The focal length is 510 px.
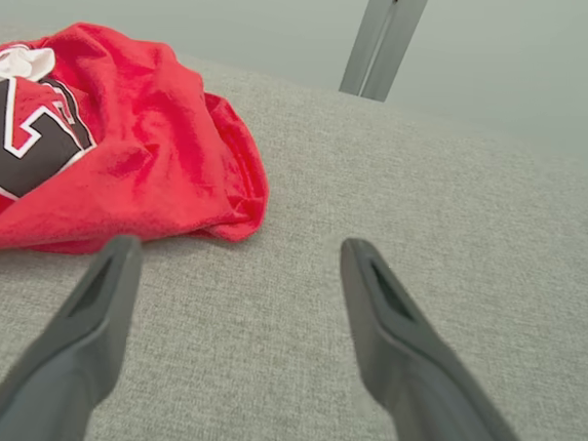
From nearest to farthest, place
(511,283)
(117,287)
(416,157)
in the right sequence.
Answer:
1. (117,287)
2. (511,283)
3. (416,157)

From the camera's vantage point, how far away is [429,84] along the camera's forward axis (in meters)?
0.790

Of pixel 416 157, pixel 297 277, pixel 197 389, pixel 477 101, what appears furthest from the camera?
pixel 477 101

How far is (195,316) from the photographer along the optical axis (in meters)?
0.205

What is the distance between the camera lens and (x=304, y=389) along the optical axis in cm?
19.4

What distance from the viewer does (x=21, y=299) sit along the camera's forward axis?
187 mm

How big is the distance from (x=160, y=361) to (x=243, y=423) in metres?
0.038

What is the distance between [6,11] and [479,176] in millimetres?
715

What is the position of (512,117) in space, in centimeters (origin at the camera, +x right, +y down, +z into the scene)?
(33.2, -15.9, 82.3)

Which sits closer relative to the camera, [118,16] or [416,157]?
[416,157]

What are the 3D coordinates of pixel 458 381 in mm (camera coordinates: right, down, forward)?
(23, 23, 76)

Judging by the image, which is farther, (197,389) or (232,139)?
(232,139)

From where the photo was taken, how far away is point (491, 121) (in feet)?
2.703

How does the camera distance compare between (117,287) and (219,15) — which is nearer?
(117,287)

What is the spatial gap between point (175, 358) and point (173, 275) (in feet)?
0.136

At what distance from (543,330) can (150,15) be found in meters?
0.669

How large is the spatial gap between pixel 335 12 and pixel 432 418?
0.727 metres

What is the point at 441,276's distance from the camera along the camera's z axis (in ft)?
0.867

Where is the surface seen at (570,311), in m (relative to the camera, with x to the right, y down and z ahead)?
(0.137, 0.046, 0.270)

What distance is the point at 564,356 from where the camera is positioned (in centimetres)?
24.5

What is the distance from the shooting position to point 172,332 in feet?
0.643

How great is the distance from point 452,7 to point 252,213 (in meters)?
0.599

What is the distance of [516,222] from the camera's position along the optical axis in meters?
0.326
